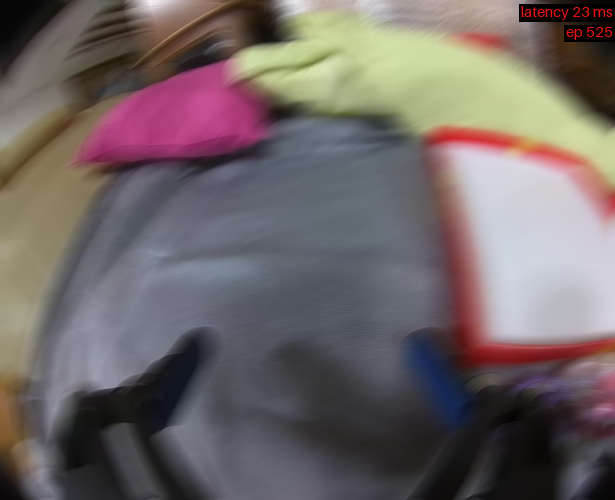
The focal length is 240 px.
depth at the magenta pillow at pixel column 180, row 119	28 cm
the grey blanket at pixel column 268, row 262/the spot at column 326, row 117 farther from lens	The spot at column 326, row 117
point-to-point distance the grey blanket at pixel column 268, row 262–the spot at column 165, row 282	13 cm
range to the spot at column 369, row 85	21 cm
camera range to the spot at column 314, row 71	24 cm
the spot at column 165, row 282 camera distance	22 cm
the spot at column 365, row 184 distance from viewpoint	24 cm
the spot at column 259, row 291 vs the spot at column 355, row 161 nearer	The spot at column 259, row 291
